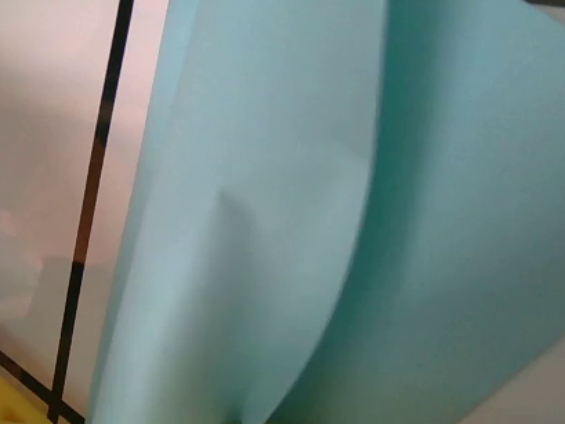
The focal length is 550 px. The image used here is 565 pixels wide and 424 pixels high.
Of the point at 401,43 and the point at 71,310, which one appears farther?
the point at 71,310

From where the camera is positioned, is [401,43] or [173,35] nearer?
[401,43]

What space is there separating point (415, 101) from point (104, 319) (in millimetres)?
76

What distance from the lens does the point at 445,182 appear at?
0.075m

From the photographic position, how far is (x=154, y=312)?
0.084 metres

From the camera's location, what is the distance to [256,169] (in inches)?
2.98

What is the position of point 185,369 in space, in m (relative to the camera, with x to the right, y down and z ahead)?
(-0.015, 0.025, 0.084)

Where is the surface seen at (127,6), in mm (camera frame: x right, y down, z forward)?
(-29, -39, 104)

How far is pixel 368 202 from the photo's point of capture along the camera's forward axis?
0.077m

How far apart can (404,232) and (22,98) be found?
9.3 cm

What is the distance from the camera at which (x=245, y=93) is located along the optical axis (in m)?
0.075

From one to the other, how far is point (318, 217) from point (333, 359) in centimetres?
2.3

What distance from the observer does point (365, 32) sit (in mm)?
71

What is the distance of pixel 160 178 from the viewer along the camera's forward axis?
0.085 m

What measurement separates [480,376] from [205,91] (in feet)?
0.178

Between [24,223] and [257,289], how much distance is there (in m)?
0.073

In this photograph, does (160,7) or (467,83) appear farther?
(160,7)

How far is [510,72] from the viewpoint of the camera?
7.2 centimetres

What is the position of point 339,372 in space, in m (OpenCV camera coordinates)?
(0.009, 0.025, 0.083)

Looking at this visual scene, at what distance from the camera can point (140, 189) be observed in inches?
4.09
